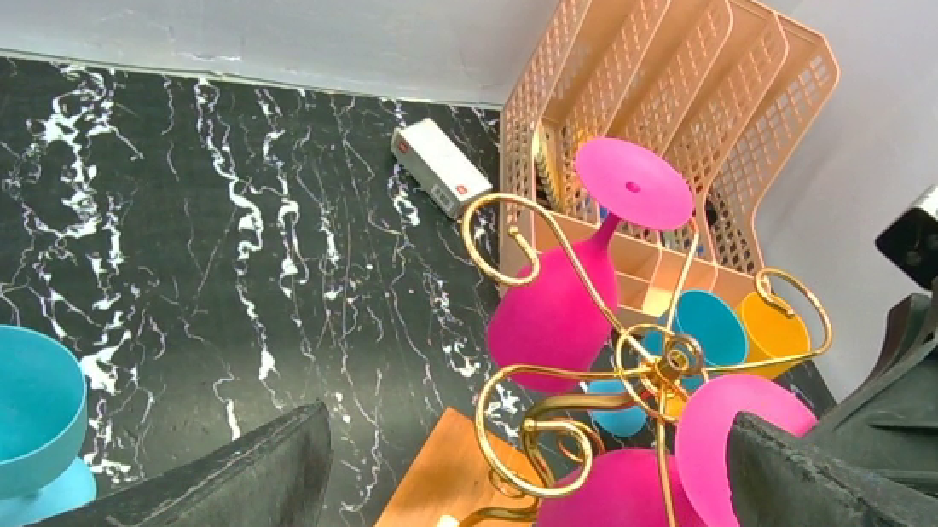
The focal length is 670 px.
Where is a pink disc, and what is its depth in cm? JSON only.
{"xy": [631, 181], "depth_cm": 38.7}
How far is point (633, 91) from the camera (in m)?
0.871
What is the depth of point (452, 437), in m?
0.604
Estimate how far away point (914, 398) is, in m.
0.277
